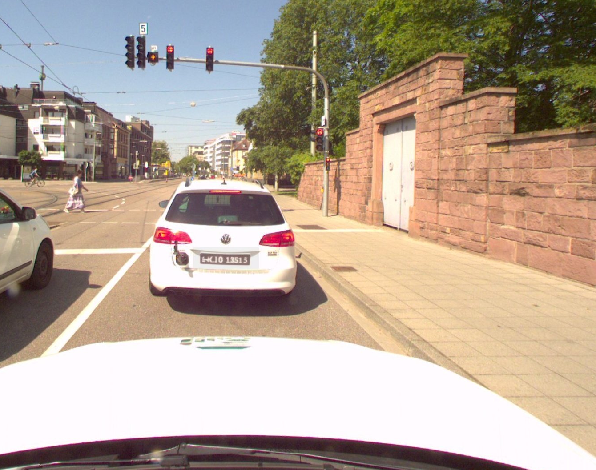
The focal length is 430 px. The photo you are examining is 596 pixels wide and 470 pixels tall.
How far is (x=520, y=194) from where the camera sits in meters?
7.38

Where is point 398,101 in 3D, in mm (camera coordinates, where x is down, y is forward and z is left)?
(-3297, 11073, -2407)

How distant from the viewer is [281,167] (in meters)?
40.2

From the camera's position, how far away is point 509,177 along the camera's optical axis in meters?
7.53

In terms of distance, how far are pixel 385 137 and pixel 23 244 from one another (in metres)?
10.4

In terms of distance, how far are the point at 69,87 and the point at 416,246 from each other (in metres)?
16.2

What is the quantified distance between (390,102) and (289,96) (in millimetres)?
14490

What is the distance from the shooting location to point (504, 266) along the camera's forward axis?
7.25 metres

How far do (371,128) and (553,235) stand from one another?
7013 mm

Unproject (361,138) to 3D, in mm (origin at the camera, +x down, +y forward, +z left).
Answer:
(-2999, 13882, -1876)

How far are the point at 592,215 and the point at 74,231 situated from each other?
1027 centimetres

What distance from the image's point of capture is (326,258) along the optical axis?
7672 mm

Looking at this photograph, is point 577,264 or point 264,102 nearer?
point 577,264

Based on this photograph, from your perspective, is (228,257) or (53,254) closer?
(228,257)

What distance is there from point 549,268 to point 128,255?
647 centimetres

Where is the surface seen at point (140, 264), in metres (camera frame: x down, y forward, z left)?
(0.50, 6.79, 2.58)

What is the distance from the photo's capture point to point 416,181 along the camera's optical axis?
406 inches

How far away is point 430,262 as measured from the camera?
7.42 meters

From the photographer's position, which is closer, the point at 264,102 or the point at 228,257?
the point at 228,257

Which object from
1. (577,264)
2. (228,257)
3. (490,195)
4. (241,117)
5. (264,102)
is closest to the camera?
(228,257)

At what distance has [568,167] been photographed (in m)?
6.45

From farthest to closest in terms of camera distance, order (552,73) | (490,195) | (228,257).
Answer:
(552,73) > (490,195) > (228,257)

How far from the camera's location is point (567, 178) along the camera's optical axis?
21.3 ft
